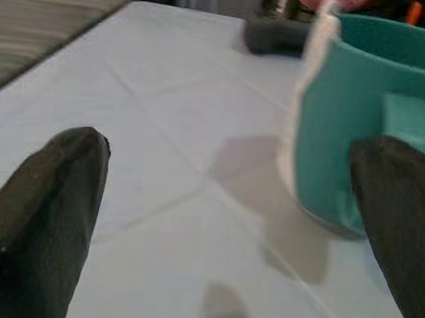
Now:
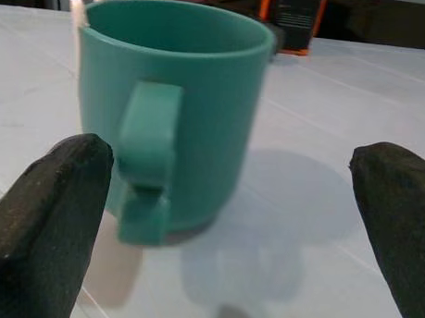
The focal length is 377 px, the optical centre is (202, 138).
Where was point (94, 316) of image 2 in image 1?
[300, 287]
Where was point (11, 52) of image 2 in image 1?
[173, 46]
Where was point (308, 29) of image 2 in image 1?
out of view
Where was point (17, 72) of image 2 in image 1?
[183, 65]
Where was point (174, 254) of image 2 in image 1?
[356, 247]
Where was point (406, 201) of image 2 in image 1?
on the gripper
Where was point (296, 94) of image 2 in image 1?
out of view
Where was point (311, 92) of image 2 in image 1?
out of view
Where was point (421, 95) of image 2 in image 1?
out of view
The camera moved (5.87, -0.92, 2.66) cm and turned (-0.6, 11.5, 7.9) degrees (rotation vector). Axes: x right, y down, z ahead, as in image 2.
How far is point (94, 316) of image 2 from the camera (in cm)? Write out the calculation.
Same point in image 1: (300, 287)
Lens distortion: small
With the camera's turn undone = (300, 287) rotated by (0.6, -11.5, -7.9) degrees = (241, 268)
Shift in x = 241 - 94 = 147 px
Pixels from centre = 241 - 202 = 39 px
Depth = (focal length * move right - pixels from centre * move ahead) / shift = (377 * 5.87 - 39 * 2.66) / 147 = (2212.99 - 103.74) / 147 = 2109.25 / 147 = 14.3 cm
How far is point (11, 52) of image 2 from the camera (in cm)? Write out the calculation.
Same point in image 1: (173, 46)
Lens distortion: small
With the camera's turn undone = (173, 46) rotated by (0.6, -11.5, -7.9) degrees = (81, 48)
Shift in x = 81 - 11 = 70 px
Pixels from centre = 81 - 202 = -121 px
Depth = (focal length * move right - pixels from centre * move ahead) / shift = (377 * 5.87 - (-121) * 2.66) / 70 = (2212.99 - (-321.86)) / 70 = 2534.85 / 70 = 36.2 cm
